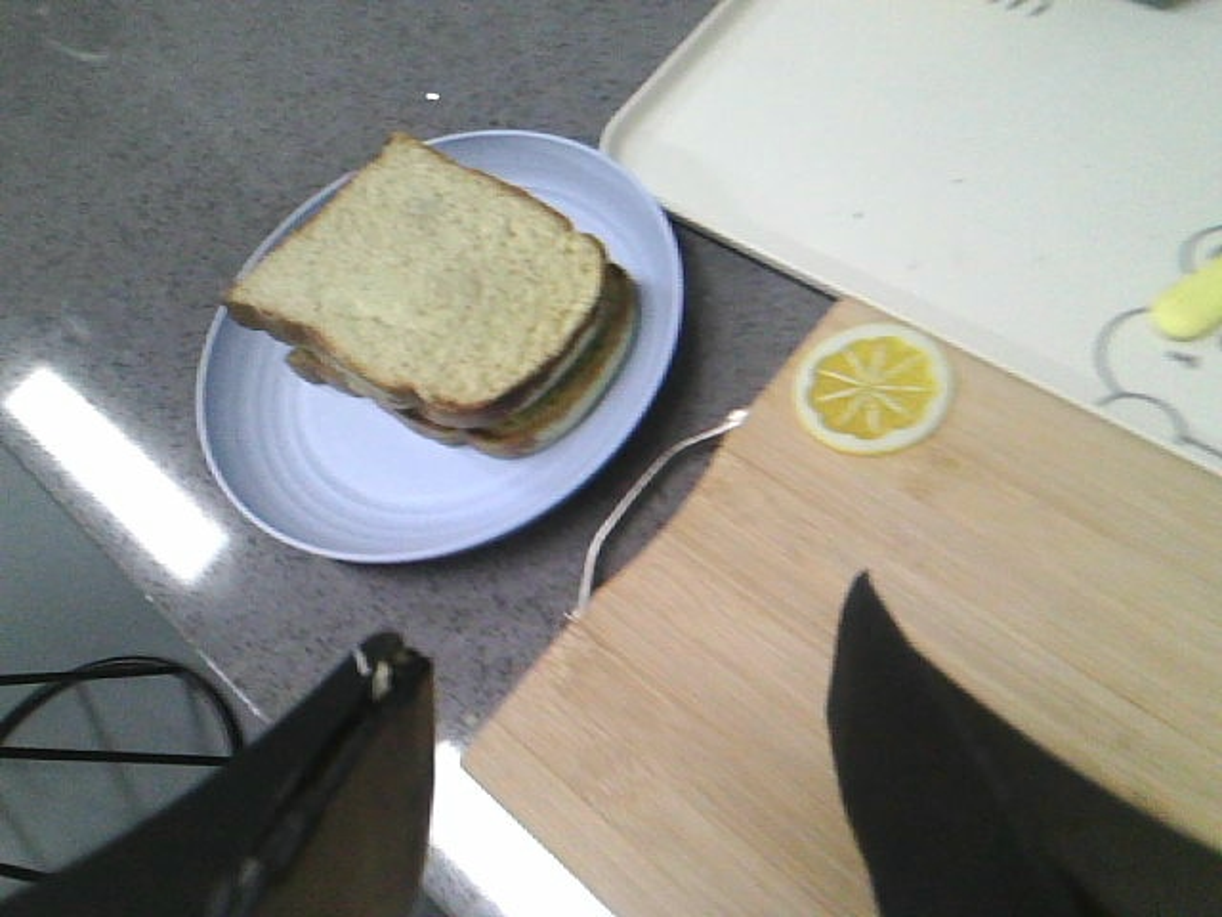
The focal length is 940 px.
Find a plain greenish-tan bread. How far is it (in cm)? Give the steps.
Position in the image: (440, 287)
Endpoints: (368, 397), (509, 185)
Apparent span = sqrt((509 - 368)^2 + (397 - 185)^2) = 255 px
True span ≈ 11.2 cm
Depth = focal length * true span / apparent span = 940 * 11.2 / 255 = 41.3 cm
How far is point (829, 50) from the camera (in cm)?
47.3
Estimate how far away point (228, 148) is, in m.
0.547
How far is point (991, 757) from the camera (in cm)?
8.0
